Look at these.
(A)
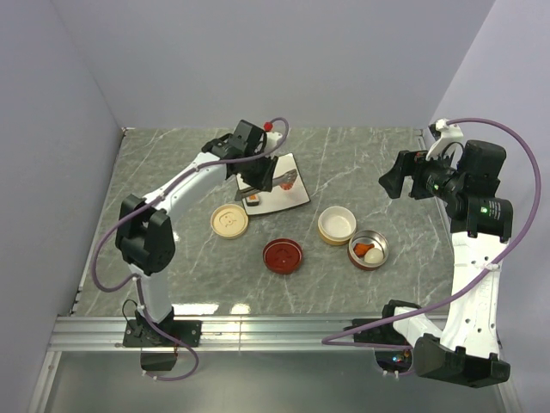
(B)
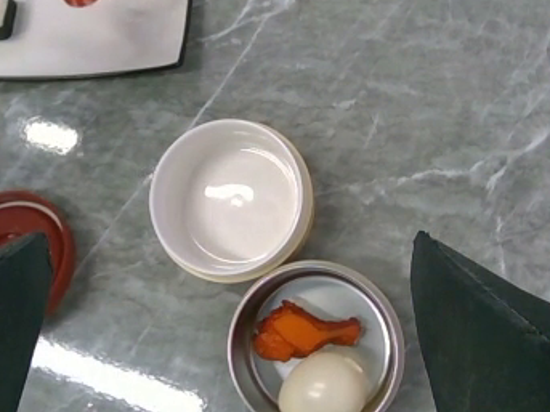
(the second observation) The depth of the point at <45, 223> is 49.8 cm.
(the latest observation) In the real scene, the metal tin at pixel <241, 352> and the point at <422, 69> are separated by 24.9 cm, point to point.
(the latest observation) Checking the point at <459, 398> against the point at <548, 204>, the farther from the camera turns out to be the point at <548, 204>.
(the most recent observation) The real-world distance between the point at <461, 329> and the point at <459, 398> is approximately 1.3 cm.
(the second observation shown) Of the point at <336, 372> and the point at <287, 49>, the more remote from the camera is the point at <287, 49>.
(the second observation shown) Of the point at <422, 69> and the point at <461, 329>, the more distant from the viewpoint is the point at <422, 69>.
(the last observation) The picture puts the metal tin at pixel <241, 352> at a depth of 44.6 cm.
